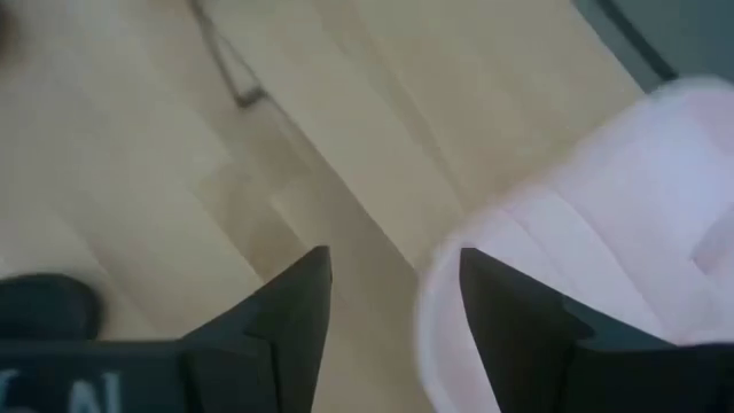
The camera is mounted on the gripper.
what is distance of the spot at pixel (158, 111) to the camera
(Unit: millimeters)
approximately 339 mm
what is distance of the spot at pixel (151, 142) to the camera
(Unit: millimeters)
approximately 334 mm
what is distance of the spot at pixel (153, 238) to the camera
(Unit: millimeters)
approximately 325 mm
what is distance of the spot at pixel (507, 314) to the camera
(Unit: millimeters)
approximately 78 mm
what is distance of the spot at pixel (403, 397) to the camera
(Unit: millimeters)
approximately 337 mm
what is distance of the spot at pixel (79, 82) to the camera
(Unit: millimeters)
approximately 332 mm
